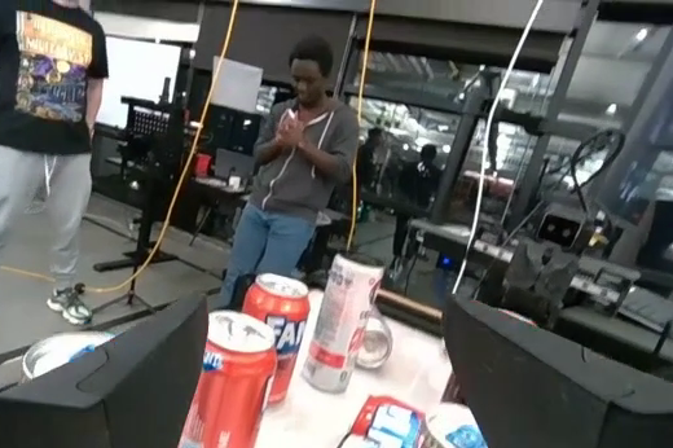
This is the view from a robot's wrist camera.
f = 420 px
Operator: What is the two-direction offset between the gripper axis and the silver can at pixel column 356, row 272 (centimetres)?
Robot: right: 7, down: 13
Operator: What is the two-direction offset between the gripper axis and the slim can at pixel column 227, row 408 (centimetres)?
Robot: left: 5, down: 15
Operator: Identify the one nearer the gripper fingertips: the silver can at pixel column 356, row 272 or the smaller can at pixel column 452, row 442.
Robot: smaller can
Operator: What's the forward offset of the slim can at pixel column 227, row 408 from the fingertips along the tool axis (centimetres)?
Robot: 13
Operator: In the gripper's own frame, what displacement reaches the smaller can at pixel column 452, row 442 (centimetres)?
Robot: right: 8, down: 12, forward: 7
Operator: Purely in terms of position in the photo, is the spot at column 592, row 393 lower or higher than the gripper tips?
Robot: lower
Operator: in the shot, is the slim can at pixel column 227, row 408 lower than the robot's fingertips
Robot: yes
